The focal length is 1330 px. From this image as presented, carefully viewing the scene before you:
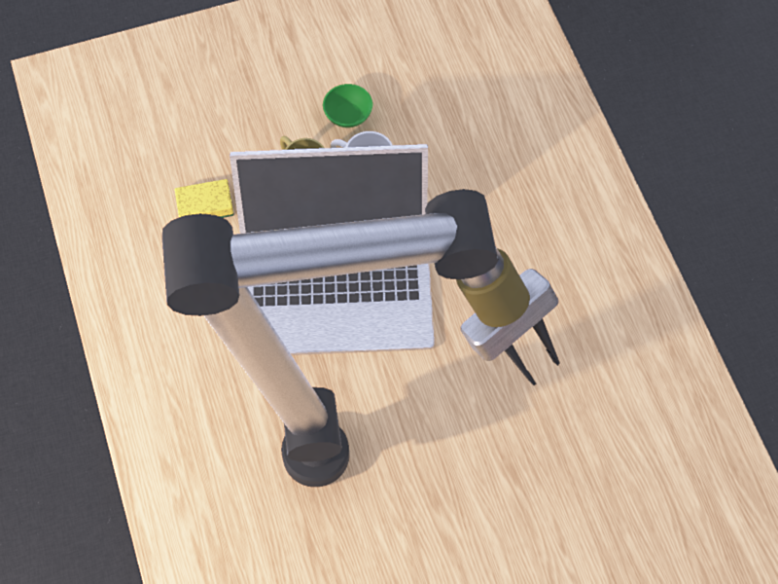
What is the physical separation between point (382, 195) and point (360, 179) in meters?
0.048

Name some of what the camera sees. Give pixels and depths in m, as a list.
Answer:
- laptop (335, 198): 2.094 m
- sponge (205, 199): 2.173 m

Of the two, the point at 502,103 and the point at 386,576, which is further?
the point at 502,103

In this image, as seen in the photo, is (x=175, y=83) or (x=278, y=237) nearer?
(x=278, y=237)

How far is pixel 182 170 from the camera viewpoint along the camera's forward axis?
2.230m

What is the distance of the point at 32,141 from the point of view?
7.405ft

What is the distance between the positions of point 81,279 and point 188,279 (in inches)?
32.19

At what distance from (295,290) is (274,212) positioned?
0.419 ft

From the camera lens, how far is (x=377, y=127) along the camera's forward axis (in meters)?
2.267

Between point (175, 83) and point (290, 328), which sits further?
point (175, 83)

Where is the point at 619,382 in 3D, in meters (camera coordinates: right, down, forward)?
(0.357, 0.139, 2.057)

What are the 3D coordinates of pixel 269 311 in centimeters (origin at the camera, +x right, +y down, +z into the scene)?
(-18.8, 3.1, 209.9)

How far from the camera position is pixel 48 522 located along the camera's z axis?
8.808 ft

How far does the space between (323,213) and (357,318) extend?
0.177m

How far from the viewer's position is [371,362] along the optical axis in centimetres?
207.3

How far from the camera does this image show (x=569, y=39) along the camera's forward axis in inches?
126.58

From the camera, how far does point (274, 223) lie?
212.7 centimetres

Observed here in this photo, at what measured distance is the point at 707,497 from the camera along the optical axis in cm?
197.4
